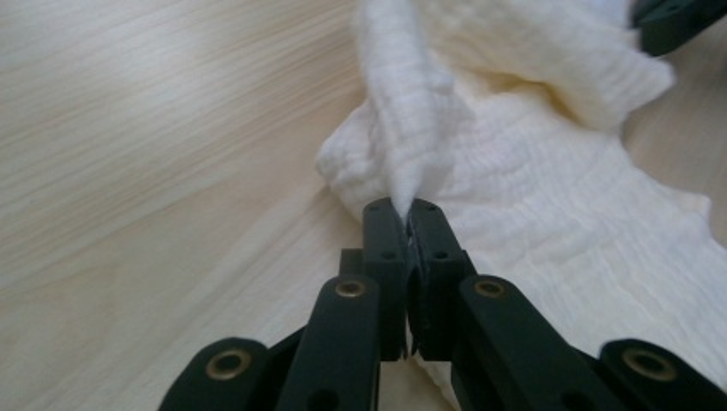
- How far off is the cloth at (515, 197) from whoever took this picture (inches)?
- Maybe 6.1in.
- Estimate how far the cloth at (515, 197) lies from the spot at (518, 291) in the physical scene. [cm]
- That's roughly 9.5cm.
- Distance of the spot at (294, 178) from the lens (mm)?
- About 152mm from the camera.
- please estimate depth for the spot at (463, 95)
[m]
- The depth is 0.179m.
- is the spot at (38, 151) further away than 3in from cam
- Yes
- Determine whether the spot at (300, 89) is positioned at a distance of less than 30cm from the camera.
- Yes
